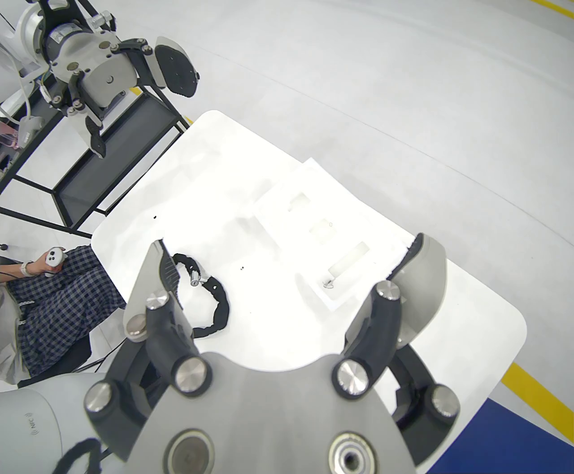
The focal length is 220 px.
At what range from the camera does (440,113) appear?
3.807 ft

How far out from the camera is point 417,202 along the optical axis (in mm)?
1050

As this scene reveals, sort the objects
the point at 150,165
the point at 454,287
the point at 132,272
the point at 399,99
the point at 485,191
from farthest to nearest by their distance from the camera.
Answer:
the point at 150,165
the point at 399,99
the point at 485,191
the point at 132,272
the point at 454,287

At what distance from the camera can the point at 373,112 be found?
125.0 cm

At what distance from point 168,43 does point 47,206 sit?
7.380ft

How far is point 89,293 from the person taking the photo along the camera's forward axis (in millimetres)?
696

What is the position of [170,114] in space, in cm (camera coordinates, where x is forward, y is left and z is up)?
(101.6, 54.2, 54.6)

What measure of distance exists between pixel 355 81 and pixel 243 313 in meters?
1.538

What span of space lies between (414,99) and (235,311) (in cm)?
149.8

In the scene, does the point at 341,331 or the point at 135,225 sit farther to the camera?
the point at 135,225

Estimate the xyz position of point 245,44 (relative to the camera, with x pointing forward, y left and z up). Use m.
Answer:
(1.676, 0.295, 1.490)

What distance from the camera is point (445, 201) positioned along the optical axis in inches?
40.19

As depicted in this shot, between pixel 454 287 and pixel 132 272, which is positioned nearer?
pixel 454 287

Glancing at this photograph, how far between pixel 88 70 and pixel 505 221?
145.5cm

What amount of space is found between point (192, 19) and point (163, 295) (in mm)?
2905

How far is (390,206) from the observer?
107.1cm

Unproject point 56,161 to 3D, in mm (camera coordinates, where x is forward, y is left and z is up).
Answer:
(1695, 1931, 559)

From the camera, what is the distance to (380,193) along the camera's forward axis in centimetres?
110.2

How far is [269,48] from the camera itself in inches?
63.18

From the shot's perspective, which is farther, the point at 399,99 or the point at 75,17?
the point at 399,99

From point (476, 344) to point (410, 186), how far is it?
868 mm

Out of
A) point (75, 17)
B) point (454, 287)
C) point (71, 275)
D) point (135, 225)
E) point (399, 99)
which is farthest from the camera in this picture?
point (399, 99)

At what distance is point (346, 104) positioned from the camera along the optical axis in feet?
4.278
